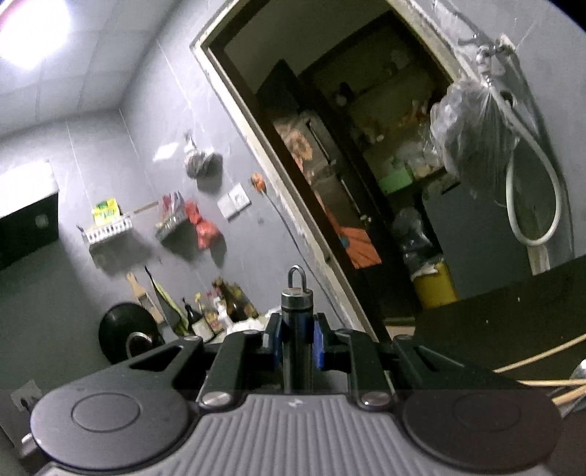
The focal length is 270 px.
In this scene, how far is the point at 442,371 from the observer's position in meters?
0.063

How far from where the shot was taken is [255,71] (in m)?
1.635

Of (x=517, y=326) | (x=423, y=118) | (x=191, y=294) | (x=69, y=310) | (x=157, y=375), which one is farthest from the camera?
(x=423, y=118)

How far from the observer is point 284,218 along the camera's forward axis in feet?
3.343

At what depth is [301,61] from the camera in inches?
68.54

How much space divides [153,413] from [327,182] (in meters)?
1.769

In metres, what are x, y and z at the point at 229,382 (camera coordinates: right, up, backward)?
(-0.017, -0.032, -0.062)

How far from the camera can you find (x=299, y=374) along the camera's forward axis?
11.9 centimetres

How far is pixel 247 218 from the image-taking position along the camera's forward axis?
111.4 centimetres

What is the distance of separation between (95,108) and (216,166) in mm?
1096

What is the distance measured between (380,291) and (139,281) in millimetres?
1531

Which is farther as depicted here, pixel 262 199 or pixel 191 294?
pixel 191 294

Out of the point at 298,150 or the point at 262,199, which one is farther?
the point at 298,150

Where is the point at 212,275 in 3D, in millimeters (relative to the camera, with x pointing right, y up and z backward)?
(-445, -105, -1393)

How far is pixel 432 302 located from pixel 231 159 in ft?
4.949

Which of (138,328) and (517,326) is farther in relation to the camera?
(138,328)

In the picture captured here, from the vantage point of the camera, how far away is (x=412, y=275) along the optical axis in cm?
168.5

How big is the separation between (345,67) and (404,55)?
0.489 meters

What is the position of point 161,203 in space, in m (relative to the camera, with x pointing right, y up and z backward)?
(-0.752, 0.293, -1.360)

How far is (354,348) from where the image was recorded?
82 millimetres

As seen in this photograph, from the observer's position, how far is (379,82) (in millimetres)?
1640

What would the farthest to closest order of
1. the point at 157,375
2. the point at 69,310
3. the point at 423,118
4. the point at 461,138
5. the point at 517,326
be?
the point at 423,118
the point at 69,310
the point at 461,138
the point at 517,326
the point at 157,375

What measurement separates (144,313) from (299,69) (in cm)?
206.5
